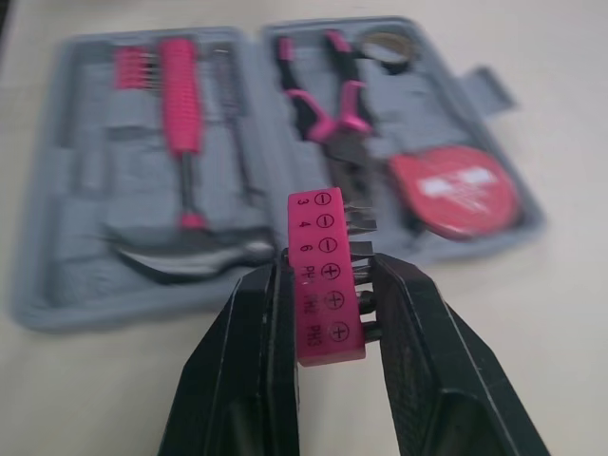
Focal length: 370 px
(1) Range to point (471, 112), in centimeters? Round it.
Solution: 23
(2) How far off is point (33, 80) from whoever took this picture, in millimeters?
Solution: 247
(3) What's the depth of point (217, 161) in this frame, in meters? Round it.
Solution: 0.20
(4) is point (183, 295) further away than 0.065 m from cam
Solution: yep
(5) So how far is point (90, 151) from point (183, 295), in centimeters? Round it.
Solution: 11
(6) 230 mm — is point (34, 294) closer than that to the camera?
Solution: yep
